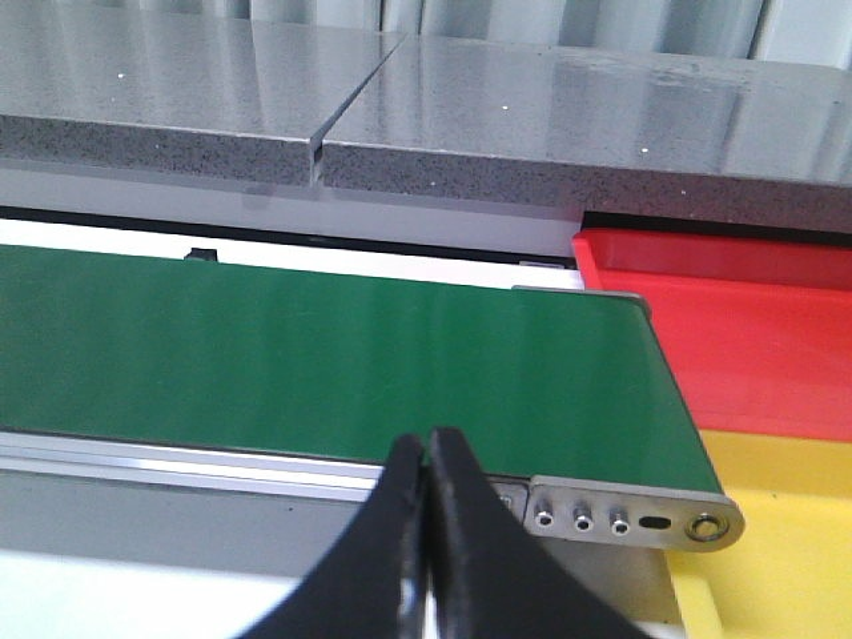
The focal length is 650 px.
If a hand at the photo's centre retreats from the yellow tray @ (786, 531), does it go right or left?
Answer: Left.
Which side of the image, left or right, is nearer to the metal end bracket @ (634, 518)?
Answer: Right.
If you cut the picture in two and binned the half with the part of the red tray @ (720, 321), which half, right or left, did you bin?
Answer: Right.
